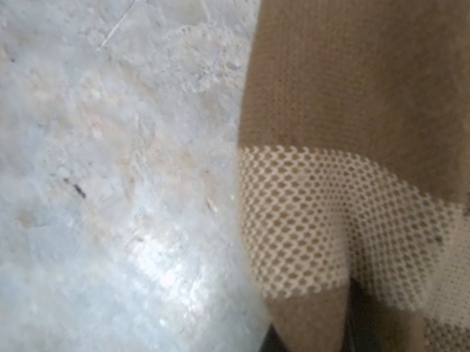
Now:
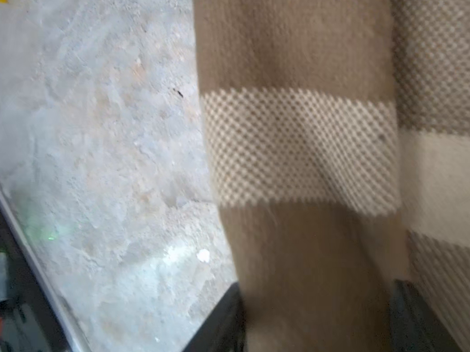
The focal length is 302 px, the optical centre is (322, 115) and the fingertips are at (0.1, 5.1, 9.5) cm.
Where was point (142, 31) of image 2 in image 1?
[3, 57]
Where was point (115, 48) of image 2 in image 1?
out of view
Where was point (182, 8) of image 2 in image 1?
[115, 55]
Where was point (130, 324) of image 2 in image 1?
out of view
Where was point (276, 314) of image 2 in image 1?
out of view
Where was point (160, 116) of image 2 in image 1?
[16, 220]
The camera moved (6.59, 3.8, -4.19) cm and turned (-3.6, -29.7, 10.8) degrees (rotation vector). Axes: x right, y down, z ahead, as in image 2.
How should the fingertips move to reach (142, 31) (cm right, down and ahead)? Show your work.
Same point in image 1: (3, 57)
Lens distortion: small
Corrected for the turn = (3, 57) rotated by (3.6, 29.7, -10.8) degrees = (224, 88)
Parallax in x = 224 - 142 = 82 px
Pixels from centre = 224 - 322 = -98 px
Depth = (focal length · move right - pixels from centre · move ahead) / parallax = (302 · 6.59 - (-98) · (-4.19)) / 82 = (1990.18 - 410.62) / 82 = 1579.56 / 82 = 19.3 cm
Right of the camera ≈ -11.5 cm
Down from the camera ≈ -5.0 cm
Offset = (right, down, depth) - fingertips = (-11.5, -5.0, 19.3) - (0.1, 5.1, 9.5) = (-11.6, -10.1, 9.8) cm
If I closed now, would that point be between the fingertips? no
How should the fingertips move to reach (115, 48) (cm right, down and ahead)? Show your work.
Same point in image 1: out of view, so can't triangulate
Depth by eye ≈ 20.5 cm
Right of the camera ≈ -14.0 cm
Down from the camera ≈ -4.3 cm
Offset = (right, down, depth) - fingertips = (-14.0, -4.3, 20.5) - (0.1, 5.1, 9.5) = (-14.1, -9.4, 11.0) cm
If I closed now, would that point be between the fingertips? no
